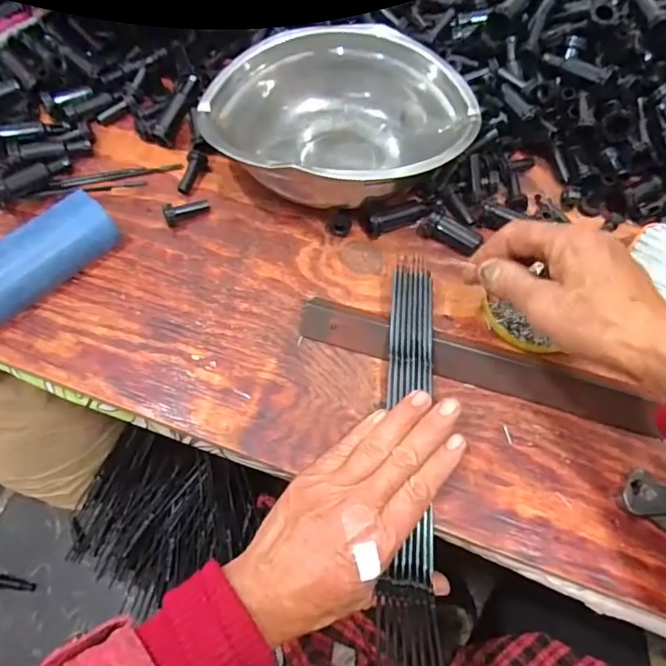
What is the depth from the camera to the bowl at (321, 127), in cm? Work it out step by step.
Opposite edges: (195, 116), (480, 116)
True span across the view ≈ 24.3 cm
Span in the image = 480 − 195 = 285 px
Focal length ≈ 540 px
Distance = focal length × true span ÷ span in the image = 540 × 24.3 ÷ 285 = 46.0 cm
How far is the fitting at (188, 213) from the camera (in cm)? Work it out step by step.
Opposite edges: (165, 220), (207, 201)
True span across the view ≈ 4.0 cm
Span in the image = √((207 − 165)² + (220 − 201)²) = 46 px
Distance = focal length × true span ÷ span in the image = 540 × 4.0 ÷ 46 = 47.0 cm
